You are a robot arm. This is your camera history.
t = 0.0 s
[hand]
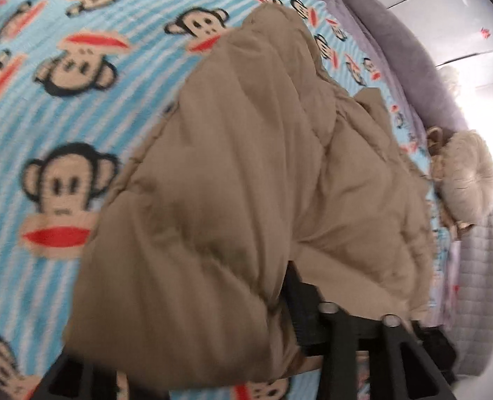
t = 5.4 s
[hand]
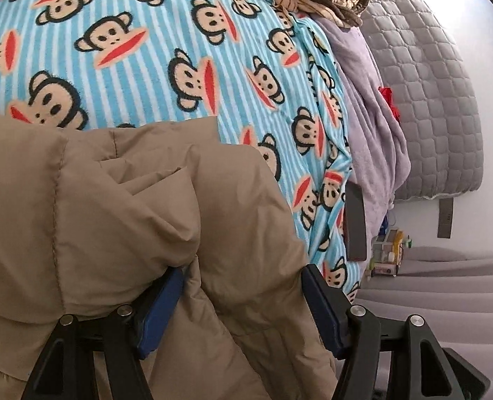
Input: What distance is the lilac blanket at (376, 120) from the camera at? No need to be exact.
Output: The camera is 46 centimeters from the lilac blanket at (376, 120).
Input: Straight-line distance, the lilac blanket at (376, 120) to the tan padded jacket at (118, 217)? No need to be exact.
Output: My estimate is 59 centimeters.
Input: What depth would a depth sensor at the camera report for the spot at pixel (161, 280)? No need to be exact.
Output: The camera is 9 centimeters from the spot at pixel (161, 280).
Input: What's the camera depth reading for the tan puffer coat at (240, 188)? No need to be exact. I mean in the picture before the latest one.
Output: 10 centimeters from the camera.
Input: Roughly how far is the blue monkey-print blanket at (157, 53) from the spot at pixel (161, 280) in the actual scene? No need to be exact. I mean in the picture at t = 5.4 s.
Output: The distance is about 22 centimeters.
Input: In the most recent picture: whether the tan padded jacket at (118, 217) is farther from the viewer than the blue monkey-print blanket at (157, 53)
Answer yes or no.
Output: No.
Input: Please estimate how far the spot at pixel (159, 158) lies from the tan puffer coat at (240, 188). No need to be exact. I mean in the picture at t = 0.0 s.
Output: I get 4 centimeters.
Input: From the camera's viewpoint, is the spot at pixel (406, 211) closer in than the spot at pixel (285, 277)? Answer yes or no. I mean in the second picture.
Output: No.
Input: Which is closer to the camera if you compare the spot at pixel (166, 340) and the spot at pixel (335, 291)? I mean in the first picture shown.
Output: The spot at pixel (166, 340) is closer.
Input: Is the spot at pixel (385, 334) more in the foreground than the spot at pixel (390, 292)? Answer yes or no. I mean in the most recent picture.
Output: Yes.
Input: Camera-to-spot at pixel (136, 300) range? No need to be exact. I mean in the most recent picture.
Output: I'd say 7 centimeters.
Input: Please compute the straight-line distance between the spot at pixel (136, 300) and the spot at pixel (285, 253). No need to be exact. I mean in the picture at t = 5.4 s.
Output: The distance is about 8 centimeters.
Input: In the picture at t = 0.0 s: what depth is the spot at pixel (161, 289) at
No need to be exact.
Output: Maybe 9 centimeters.
